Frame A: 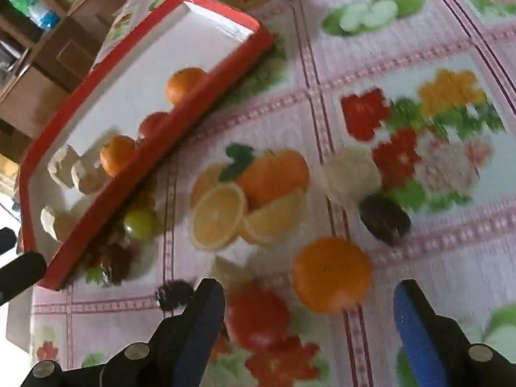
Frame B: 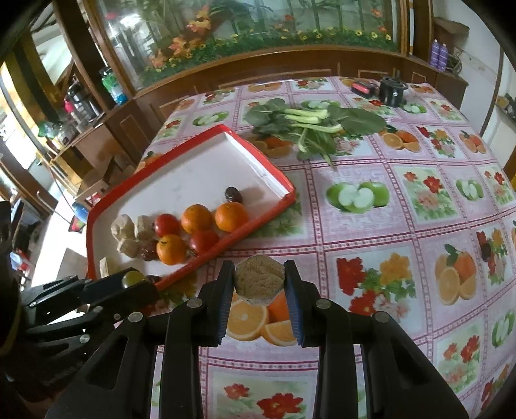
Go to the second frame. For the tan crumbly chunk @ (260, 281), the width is 2.7 cm.
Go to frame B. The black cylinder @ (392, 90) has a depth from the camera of 28.9 cm.
